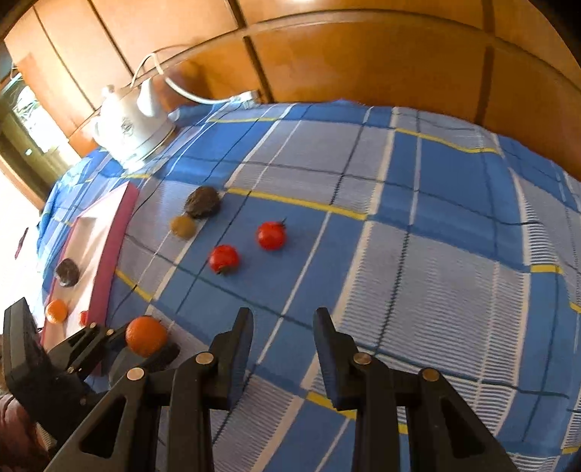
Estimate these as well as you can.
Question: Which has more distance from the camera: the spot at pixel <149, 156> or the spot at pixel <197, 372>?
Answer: spot at pixel <149, 156>

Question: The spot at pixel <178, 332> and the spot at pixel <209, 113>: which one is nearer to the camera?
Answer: spot at pixel <178, 332>

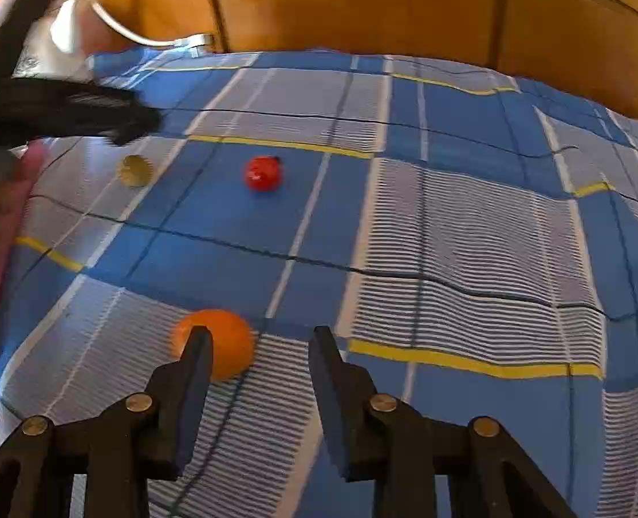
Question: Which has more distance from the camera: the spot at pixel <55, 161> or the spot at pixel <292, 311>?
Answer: spot at pixel <55, 161>

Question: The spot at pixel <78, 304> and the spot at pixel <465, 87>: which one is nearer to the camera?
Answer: spot at pixel <78, 304>

